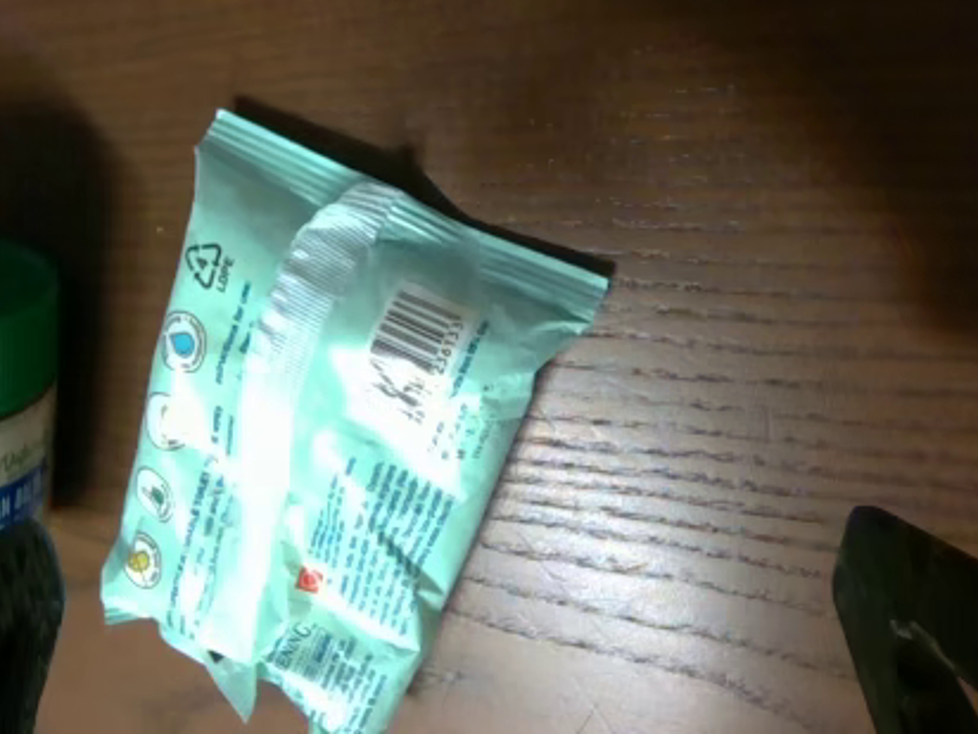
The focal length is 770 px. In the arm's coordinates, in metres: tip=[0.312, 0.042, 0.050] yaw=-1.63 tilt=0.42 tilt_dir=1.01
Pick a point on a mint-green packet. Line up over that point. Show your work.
Mint-green packet: at (364, 328)
Spot straight below the gripper: (553, 411)
Offset right in the image ≈ -0.031 m
Offset up in the image ≈ 0.018 m
Image right, in the arm's axes = (cos(yaw), sin(yaw)) = (cos(-1.63), sin(-1.63)) = (-0.059, -0.998)
Image up, in the arm's axes = (-sin(yaw), cos(yaw)) = (0.998, -0.059)
Move = offset right × image right + offset up × image up = -0.031 × (-0.059, -0.998) + 0.018 × (0.998, -0.059) = (0.020, 0.030) m
New position = tip + move = (0.312, 0.042) + (0.020, 0.030) = (0.332, 0.072) m
Distance to move = √(0.020² + 0.030²) = 0.036 m
Lined up to begin with (within 0.02 m)? 0.036 ≥ 0.02, so no
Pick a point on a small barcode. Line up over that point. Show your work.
Small barcode: at (418, 338)
Spot straight below the gripper: (553, 411)
Offset right in the image ≈ -0.021 m
Offset up in the image ≈ 0.017 m
Image right, in the arm's axes = (cos(yaw), sin(yaw)) = (cos(-1.63), sin(-1.63)) = (-0.059, -0.998)
Image up, in the arm's axes = (-sin(yaw), cos(yaw)) = (0.998, -0.059)
Move = offset right × image right + offset up × image up = -0.021 × (-0.059, -0.998) + 0.017 × (0.998, -0.059) = (0.018, 0.020) m
New position = tip + move = (0.312, 0.042) + (0.018, 0.020) = (0.330, 0.062) m
Distance to move = √(0.018² + 0.020²) = 0.027 m
Lined up to begin with (within 0.02 m)? 0.027 ≥ 0.02, so no
